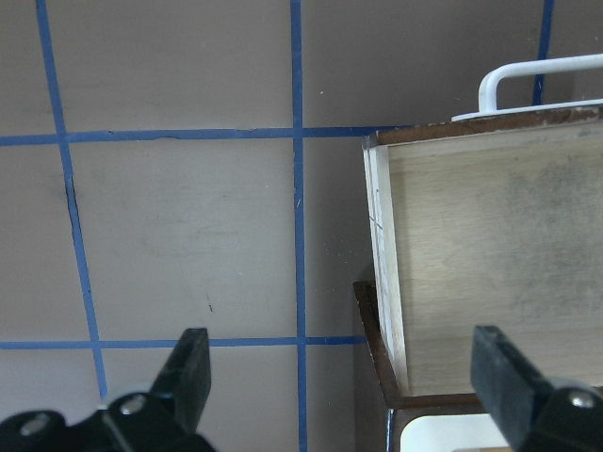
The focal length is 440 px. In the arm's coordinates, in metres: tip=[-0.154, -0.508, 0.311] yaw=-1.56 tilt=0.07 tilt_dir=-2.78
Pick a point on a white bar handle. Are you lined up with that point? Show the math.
White bar handle: at (589, 61)
Going straight down, the gripper lands at: (319, 182)
Gap right in the picture ≈ 0.179 m
Gap up in the picture ≈ 0.105 m
Picture right, in the arm's axes = (cos(yaw), sin(yaw)) = (cos(-1.56), sin(-1.56)) = (0.011, -1.000)
Picture up, in the arm's axes = (-sin(yaw), cos(yaw)) = (1.000, 0.011)
Move = gap right · picture right + gap up · picture up = 0.179 · (0.011, -1.000) + 0.105 · (1.000, 0.011) = (0.107, -0.178) m
Target = tip + move = (-0.154, -0.508) + (0.107, -0.178) = (-0.047, -0.686) m
Length of the move = √(0.107² + (-0.178)²) = 0.208 m
Lined up (within 0.02 m)? 0.208 ≥ 0.02, so no
